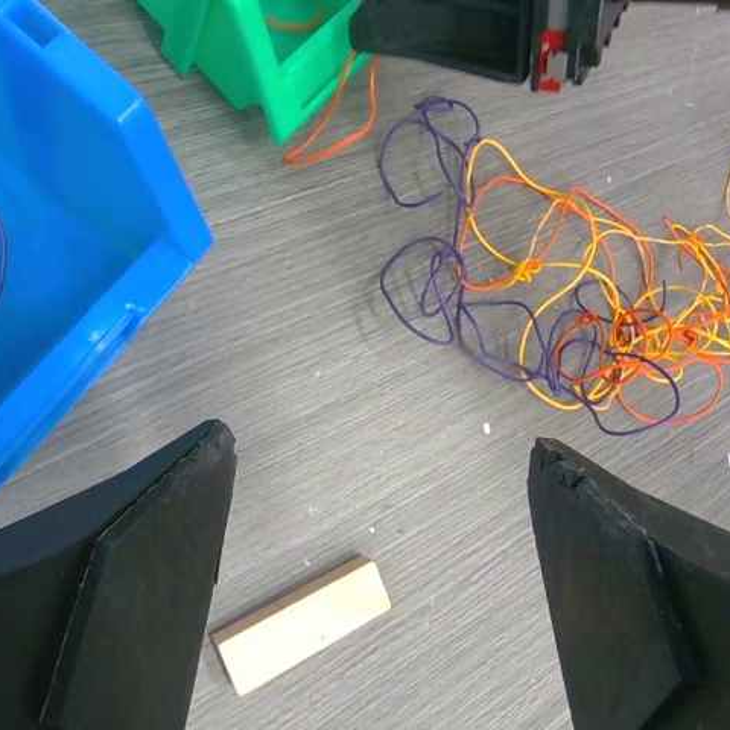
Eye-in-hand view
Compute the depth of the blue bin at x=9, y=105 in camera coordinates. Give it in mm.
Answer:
roughly 205 millimetres
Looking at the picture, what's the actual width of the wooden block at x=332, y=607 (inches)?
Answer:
roughly 1.1 inches
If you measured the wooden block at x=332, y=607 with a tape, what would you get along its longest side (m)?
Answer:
roughly 0.074 metres
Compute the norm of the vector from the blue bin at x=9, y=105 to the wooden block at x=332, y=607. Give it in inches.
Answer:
roughly 8.9 inches
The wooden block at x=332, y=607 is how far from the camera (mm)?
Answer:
roughly 287 millimetres
